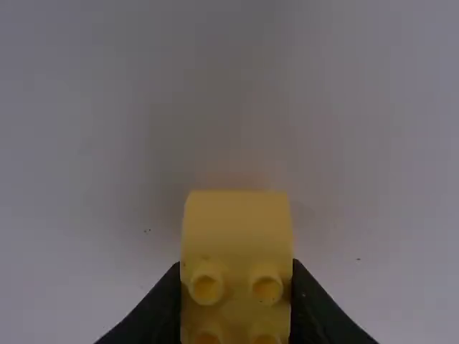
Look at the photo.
Input: In this wrist-cam shot, should you move up or down to point straight at the yellow lego block located at [237, 263]?
Output: Seen from the hand camera, aiming at the yellow lego block located at [237, 263] calls for a shift up.
Input: Tell me how far into the scene the yellow lego block located at [237, 263] sits, measured from the camera.
Output: From the viewpoint of this photo, the yellow lego block located at [237, 263] is 8 centimetres away.
